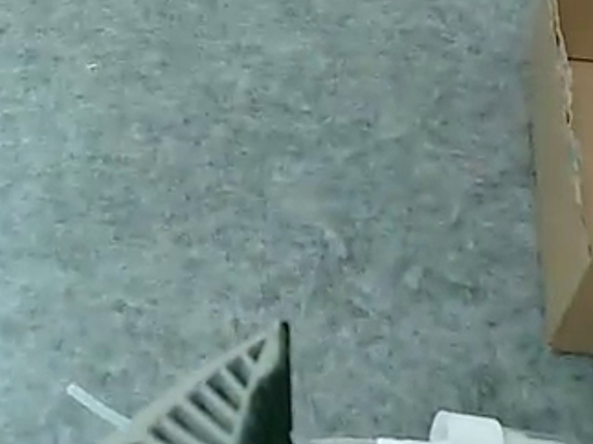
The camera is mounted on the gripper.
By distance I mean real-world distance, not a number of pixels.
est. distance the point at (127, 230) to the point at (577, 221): 15.4 cm
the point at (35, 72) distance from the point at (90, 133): 4.1 cm
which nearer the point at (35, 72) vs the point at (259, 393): The point at (259, 393)
